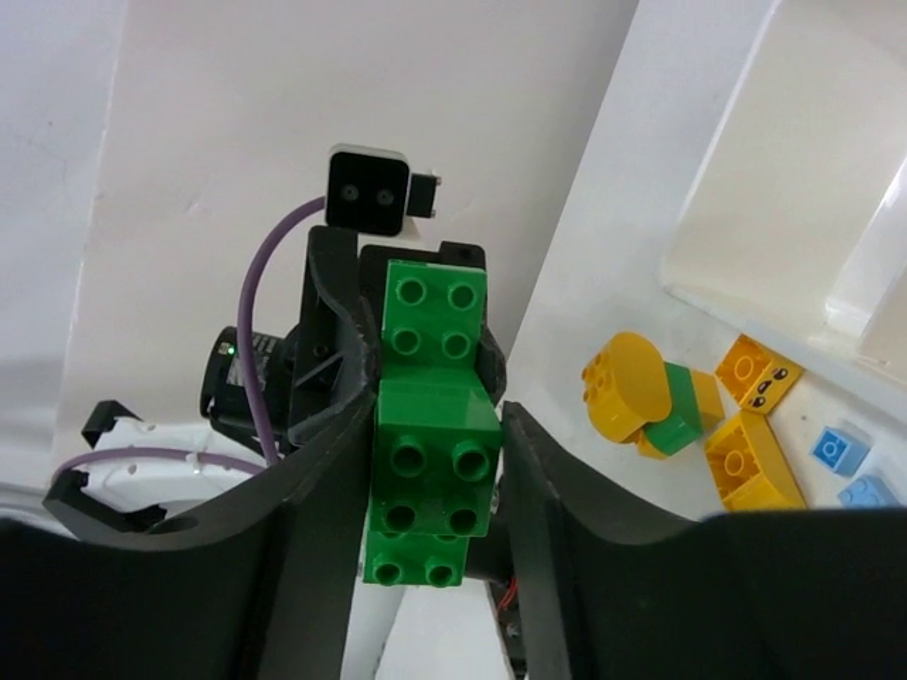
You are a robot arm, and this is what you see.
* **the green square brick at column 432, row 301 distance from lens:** 179 millimetres
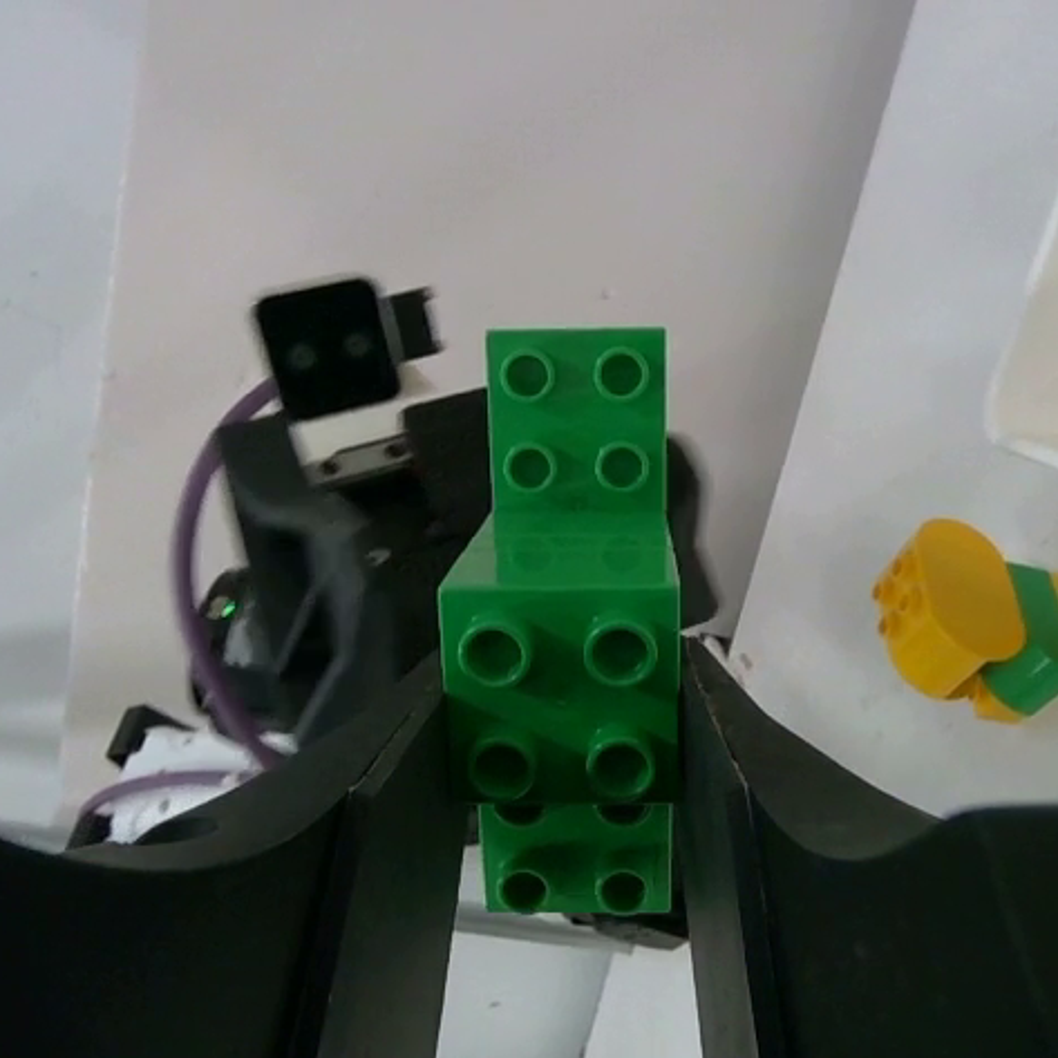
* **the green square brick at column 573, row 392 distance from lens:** 153 millimetres
